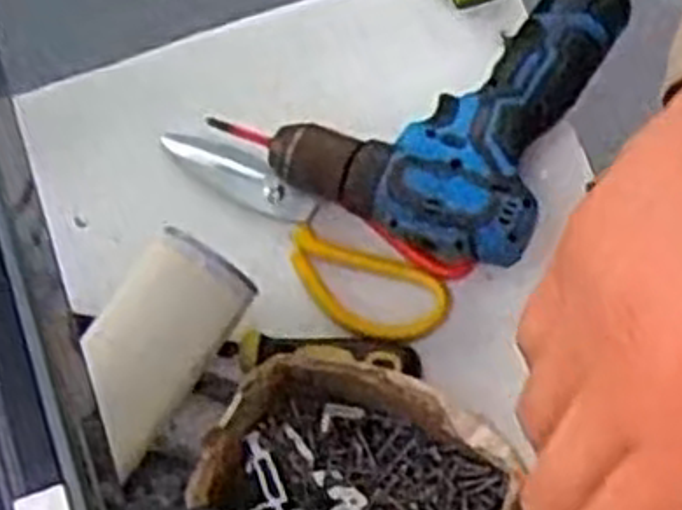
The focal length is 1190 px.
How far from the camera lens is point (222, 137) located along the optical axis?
0.73 m

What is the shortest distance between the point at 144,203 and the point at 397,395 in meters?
0.21

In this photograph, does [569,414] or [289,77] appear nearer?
[569,414]

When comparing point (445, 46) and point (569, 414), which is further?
point (445, 46)

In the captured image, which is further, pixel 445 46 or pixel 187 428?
pixel 445 46

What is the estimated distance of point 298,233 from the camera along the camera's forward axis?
2.348 feet

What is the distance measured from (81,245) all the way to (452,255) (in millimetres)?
224

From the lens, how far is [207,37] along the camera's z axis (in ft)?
2.52

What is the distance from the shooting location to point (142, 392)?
0.65 metres

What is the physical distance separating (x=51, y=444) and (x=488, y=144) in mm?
357

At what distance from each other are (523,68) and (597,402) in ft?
1.52

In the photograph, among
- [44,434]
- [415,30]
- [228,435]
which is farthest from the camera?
[415,30]

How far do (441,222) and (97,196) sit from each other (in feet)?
0.69

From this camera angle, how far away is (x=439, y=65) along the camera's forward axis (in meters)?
0.79

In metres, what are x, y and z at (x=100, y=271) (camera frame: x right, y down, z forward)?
(-0.145, 0.010, 0.731)

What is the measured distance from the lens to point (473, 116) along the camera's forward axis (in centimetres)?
69.9

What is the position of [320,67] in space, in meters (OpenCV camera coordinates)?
(-0.013, -0.123, 0.787)

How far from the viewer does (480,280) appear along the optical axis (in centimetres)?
71.3

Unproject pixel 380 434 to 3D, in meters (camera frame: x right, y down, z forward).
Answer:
(0.023, 0.105, 0.691)

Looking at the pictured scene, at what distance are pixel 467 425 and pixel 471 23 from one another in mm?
285

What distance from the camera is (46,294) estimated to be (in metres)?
0.47

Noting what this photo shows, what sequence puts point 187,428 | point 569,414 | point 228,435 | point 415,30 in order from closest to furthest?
point 569,414
point 228,435
point 187,428
point 415,30

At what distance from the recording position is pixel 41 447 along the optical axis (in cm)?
42.5
